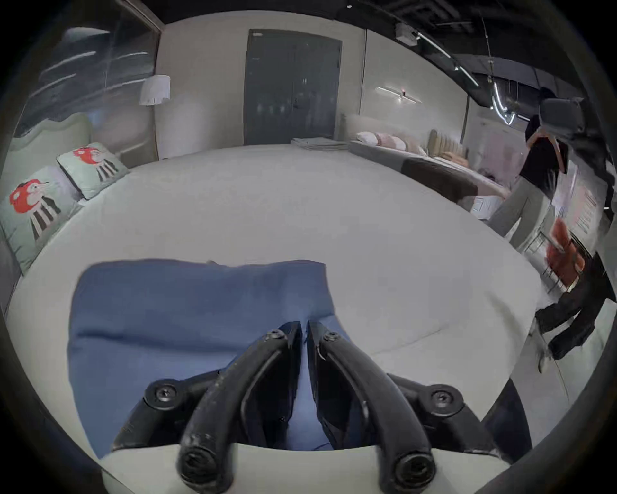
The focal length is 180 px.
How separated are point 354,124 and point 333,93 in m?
0.628

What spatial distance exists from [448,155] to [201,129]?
4964 mm

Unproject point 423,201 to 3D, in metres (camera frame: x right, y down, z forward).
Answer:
(0.319, -0.127, 0.435)

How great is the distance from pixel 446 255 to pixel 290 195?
0.307 metres

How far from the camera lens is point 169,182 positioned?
1.444 feet

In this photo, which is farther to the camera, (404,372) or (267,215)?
(267,215)

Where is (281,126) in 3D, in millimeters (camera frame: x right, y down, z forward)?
(-418, -1814, 2359)

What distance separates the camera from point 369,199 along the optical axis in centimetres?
38.3

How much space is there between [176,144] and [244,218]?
2823 millimetres

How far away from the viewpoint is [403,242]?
256 mm

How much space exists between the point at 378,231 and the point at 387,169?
2.058ft

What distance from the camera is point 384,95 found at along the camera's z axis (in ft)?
7.728

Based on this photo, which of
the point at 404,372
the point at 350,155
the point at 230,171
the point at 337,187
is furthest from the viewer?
the point at 350,155

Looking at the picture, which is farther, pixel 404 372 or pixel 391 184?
pixel 391 184

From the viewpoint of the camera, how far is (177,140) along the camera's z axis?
1.873m

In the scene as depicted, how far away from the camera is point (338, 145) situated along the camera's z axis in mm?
988

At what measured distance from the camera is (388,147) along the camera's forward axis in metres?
2.377

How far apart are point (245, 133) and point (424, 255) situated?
2845 mm

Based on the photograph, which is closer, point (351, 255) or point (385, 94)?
point (351, 255)

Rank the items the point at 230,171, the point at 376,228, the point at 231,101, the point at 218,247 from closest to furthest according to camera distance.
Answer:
the point at 218,247 < the point at 376,228 < the point at 230,171 < the point at 231,101

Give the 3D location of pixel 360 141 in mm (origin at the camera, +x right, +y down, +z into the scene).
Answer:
(800, -1649, 2476)

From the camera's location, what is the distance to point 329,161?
0.697 metres

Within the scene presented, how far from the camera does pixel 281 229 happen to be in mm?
254
